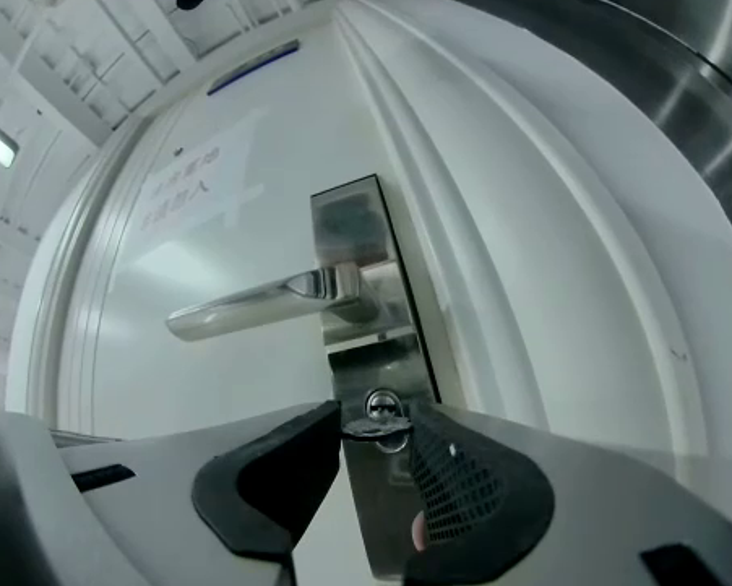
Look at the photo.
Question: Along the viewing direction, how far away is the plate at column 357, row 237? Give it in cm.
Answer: 18.8 centimeters

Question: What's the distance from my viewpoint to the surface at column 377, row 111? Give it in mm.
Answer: 213 millimeters

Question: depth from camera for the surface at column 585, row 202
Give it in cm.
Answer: 10.3 centimeters

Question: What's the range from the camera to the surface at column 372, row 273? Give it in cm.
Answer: 17.2 centimeters

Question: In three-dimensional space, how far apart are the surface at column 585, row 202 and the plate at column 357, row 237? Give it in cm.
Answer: 15.4 centimeters

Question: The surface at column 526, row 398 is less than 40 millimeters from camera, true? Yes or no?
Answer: no

